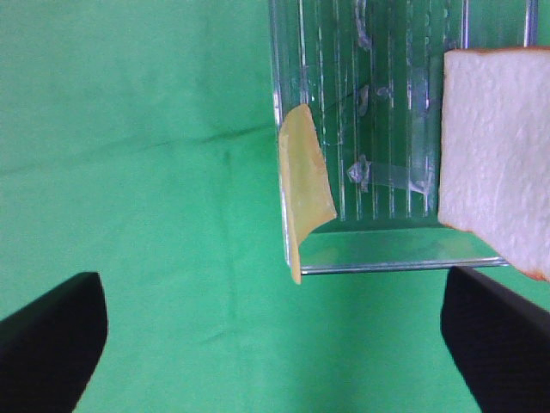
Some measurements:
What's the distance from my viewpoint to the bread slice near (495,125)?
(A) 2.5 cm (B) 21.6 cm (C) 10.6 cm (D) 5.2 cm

(B)

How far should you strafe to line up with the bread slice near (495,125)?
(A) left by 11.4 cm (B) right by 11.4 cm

(B)

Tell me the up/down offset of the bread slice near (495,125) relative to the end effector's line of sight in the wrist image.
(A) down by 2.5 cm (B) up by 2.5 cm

(B)

